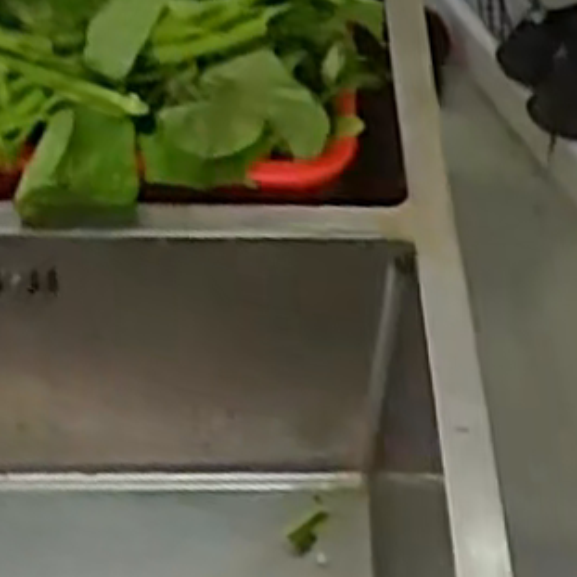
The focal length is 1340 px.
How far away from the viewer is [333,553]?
714 mm

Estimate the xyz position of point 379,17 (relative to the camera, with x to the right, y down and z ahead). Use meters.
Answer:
(0.045, -0.133, 0.673)

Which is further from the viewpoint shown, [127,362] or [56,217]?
[127,362]

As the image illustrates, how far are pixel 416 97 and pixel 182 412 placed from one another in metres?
0.21

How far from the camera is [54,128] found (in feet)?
2.05

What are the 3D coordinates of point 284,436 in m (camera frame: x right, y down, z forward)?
(-0.002, 0.081, 0.729)

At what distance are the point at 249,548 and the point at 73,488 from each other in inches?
3.98

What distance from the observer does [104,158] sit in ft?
2.02

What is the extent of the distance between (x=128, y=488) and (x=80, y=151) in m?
0.20

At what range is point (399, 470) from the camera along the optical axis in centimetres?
74.1

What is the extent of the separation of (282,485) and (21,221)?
217mm

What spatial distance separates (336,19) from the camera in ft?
2.18

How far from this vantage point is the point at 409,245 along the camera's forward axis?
0.62m

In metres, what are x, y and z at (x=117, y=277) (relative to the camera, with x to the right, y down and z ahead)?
(-0.082, -0.005, 0.643)

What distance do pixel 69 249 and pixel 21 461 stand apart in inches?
5.84

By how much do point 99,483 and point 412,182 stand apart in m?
0.23

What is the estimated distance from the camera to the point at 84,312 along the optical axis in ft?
2.16

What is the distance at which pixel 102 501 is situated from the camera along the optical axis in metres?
0.72

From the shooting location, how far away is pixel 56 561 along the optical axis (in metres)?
0.70
